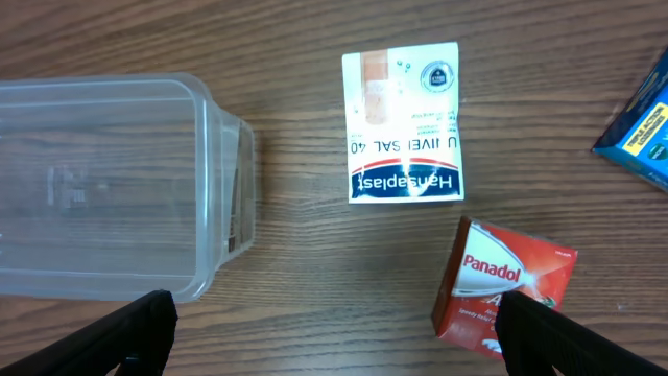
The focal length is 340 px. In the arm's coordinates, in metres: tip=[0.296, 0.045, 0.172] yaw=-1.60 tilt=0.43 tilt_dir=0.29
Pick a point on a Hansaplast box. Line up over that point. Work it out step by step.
Hansaplast box: at (406, 125)
Where the gripper would land: (364, 226)
Offset right in the picture ~ 0.031 m
Offset up in the picture ~ 0.075 m
Picture right, in the arm's axes = (cos(yaw), sin(yaw)) = (cos(-1.60), sin(-1.60)) = (-0.029, -1.000)
Picture up, in the arm's axes = (-sin(yaw), cos(yaw)) = (1.000, -0.029)
Move = offset right * picture right + offset up * picture up = 0.031 * (-0.029, -1.000) + 0.075 * (1.000, -0.029) = (0.074, -0.033) m
New position = tip + move = (0.296, 0.045) + (0.074, -0.033) = (0.370, 0.012) m
Distance to move = sqrt(0.074**2 + (-0.033)**2) = 0.081 m
Lined up already (within 0.02 m)? 0.081 >= 0.02, so no
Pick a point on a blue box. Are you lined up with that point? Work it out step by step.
Blue box: at (642, 125)
Where the gripper would land: (364, 226)
Offset right in the picture ~ 0.176 m
Offset up in the picture ~ 0.073 m
Picture right, in the arm's axes = (cos(yaw), sin(yaw)) = (cos(-1.60), sin(-1.60)) = (-0.029, -1.000)
Picture up, in the arm's axes = (-sin(yaw), cos(yaw)) = (1.000, -0.029)
Move = offset right * picture right + offset up * picture up = 0.176 * (-0.029, -1.000) + 0.073 * (1.000, -0.029) = (0.068, -0.178) m
New position = tip + move = (0.296, 0.045) + (0.068, -0.178) = (0.364, -0.133) m
Distance to move = sqrt(0.068**2 + (-0.178)**2) = 0.191 m
Lined up (within 0.02 m)? 0.191 >= 0.02, so no
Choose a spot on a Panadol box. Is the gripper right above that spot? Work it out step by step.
Panadol box: at (506, 282)
Where the gripper would land: (364, 226)
Offset right in the picture ~ 0.099 m
Offset up in the picture ~ -0.031 m
Picture right, in the arm's axes = (cos(yaw), sin(yaw)) = (cos(-1.60), sin(-1.60)) = (-0.029, -1.000)
Picture up, in the arm's axes = (-sin(yaw), cos(yaw)) = (1.000, -0.029)
Move = offset right * picture right + offset up * picture up = 0.099 * (-0.029, -1.000) + (-0.031) * (1.000, -0.029) = (-0.034, -0.098) m
New position = tip + move = (0.296, 0.045) + (-0.034, -0.098) = (0.262, -0.053) m
Distance to move = sqrt((-0.034)**2 + (-0.098)**2) = 0.104 m
Lined up (within 0.02 m)? 0.104 >= 0.02, so no
